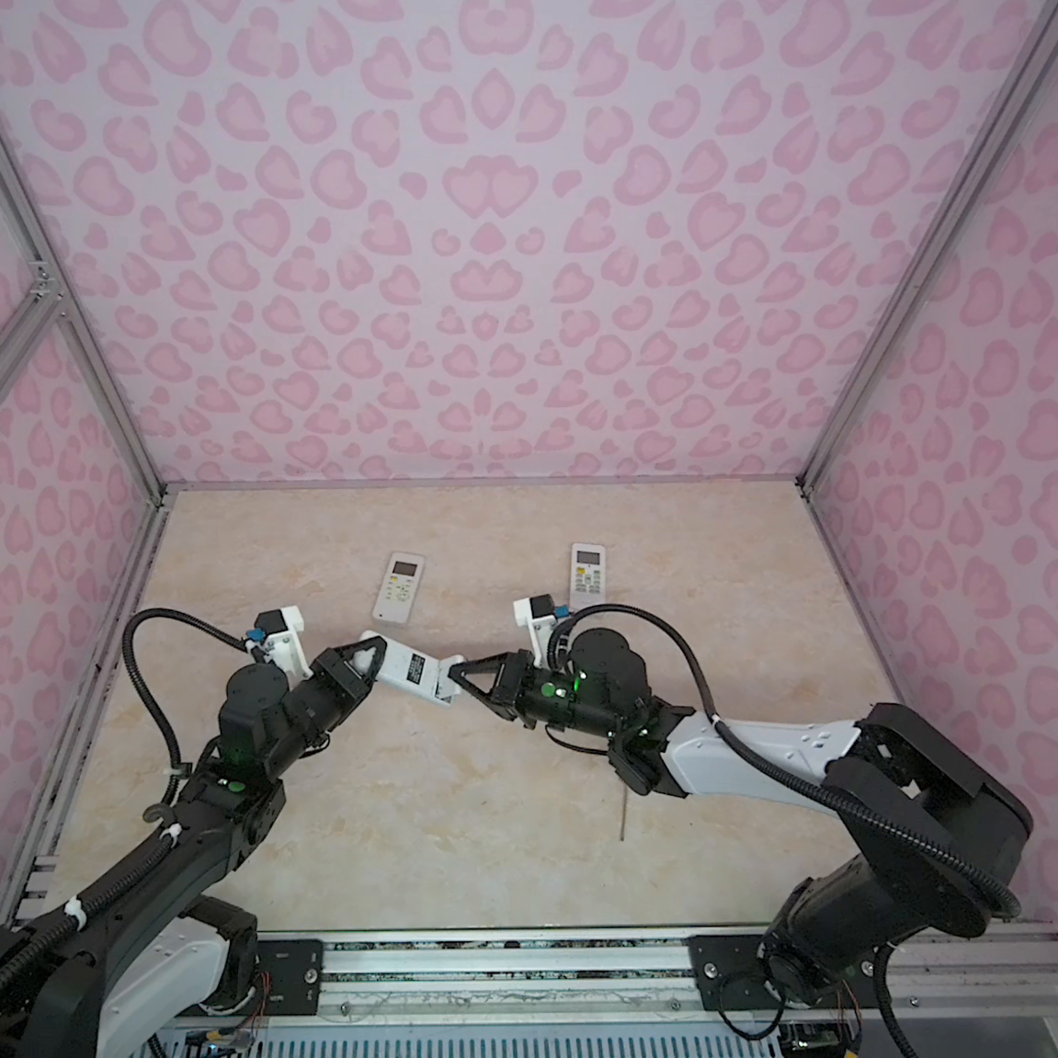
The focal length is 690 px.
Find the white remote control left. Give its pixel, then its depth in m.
(400, 585), 1.068 m
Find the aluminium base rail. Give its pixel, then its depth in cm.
(467, 977), 75.9 cm
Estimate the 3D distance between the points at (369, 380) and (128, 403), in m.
0.397
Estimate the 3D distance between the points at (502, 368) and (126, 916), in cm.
86.7
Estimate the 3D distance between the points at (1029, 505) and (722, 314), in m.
0.456
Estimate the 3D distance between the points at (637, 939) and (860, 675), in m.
0.509
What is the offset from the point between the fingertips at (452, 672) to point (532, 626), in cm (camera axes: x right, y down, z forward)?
9.2, -5.7, -2.1
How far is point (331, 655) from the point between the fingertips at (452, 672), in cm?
15.5
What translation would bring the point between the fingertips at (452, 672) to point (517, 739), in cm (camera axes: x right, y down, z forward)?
8.8, 11.2, 11.6
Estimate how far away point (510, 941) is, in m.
0.783
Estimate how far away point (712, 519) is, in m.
1.193
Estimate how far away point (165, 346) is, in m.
1.042
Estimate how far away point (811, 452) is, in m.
1.225
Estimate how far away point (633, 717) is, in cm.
67.9
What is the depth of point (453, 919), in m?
0.795
